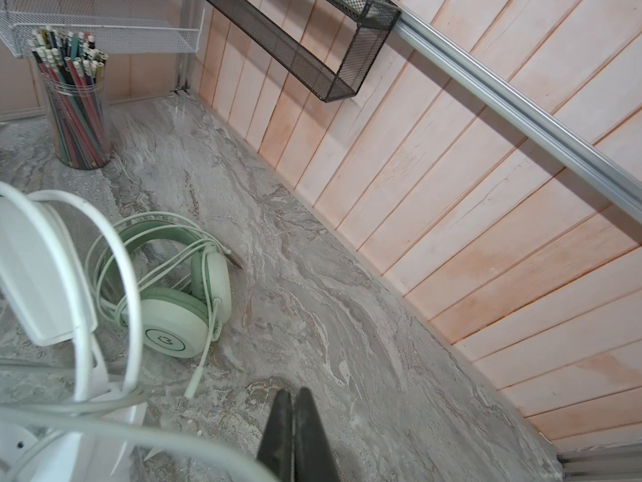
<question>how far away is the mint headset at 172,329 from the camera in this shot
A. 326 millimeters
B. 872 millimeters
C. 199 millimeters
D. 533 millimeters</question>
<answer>A</answer>
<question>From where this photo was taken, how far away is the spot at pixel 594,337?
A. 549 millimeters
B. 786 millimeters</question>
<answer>A</answer>
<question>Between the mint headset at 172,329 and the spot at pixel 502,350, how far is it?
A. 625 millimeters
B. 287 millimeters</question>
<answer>A</answer>
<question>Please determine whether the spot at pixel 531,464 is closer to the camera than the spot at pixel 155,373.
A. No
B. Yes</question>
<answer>A</answer>
